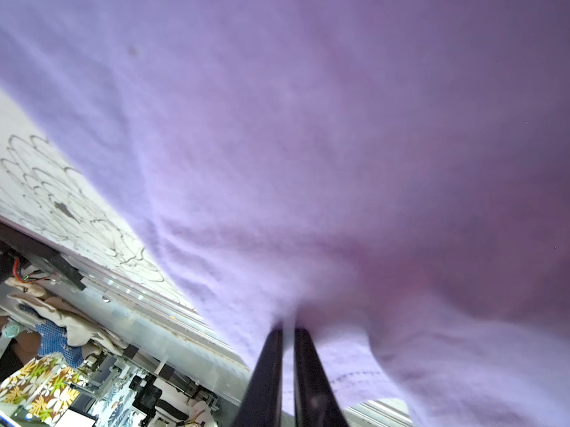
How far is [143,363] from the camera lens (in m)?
0.622

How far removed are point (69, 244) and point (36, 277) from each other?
129mm

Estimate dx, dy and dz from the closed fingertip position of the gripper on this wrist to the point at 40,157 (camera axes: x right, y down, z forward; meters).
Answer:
(-0.111, -0.073, 0.012)

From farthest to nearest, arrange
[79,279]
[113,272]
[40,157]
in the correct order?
[79,279]
[113,272]
[40,157]

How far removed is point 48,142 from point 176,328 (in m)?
0.191

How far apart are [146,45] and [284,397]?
13.2cm

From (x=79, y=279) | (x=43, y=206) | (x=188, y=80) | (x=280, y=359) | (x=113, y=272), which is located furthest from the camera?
(x=79, y=279)

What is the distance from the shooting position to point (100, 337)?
57.5cm

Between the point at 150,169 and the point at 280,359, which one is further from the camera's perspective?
the point at 280,359

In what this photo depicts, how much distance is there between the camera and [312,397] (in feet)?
0.211

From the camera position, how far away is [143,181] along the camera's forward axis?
6.1 centimetres

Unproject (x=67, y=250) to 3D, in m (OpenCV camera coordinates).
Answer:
(-0.188, 0.030, 0.210)

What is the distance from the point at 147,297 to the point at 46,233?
95 millimetres

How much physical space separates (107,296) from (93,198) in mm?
187

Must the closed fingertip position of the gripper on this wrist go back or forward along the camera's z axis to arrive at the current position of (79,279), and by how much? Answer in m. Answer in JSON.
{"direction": "forward", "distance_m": 0.157}

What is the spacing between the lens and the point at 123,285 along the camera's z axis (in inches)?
8.40

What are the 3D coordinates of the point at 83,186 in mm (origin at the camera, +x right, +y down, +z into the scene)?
(-92, -11, 111)

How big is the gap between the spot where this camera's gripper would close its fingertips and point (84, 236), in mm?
154

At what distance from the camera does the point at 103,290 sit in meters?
0.248

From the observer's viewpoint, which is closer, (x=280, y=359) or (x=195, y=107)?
(x=195, y=107)

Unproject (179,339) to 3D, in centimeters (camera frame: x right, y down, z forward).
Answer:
(-10.8, 12.1, 25.0)

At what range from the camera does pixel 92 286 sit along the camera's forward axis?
0.253 m

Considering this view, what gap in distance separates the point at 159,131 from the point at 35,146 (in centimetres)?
9.6

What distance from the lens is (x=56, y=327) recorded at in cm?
52.8

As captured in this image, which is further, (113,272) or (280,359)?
(113,272)

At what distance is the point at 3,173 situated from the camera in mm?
142
